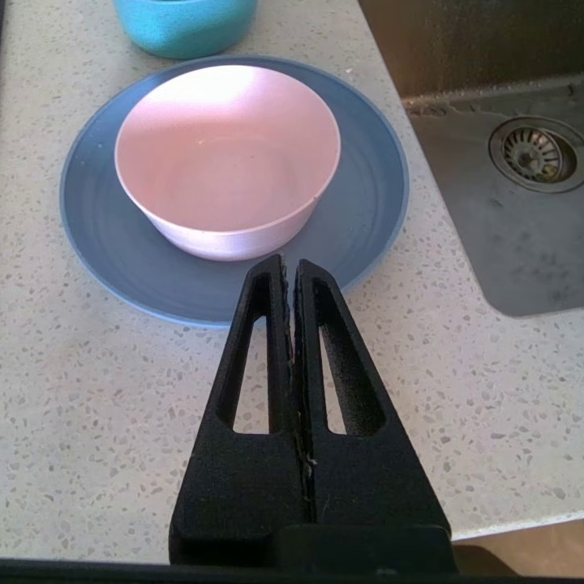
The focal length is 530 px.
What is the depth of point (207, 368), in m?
0.263
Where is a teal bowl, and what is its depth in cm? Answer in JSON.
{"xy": [186, 24], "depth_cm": 35.0}
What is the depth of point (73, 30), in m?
0.391
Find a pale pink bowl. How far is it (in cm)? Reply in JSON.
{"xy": [226, 158], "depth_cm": 29.9}
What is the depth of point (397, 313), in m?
0.271
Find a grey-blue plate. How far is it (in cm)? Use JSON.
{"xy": [362, 212], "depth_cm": 28.0}
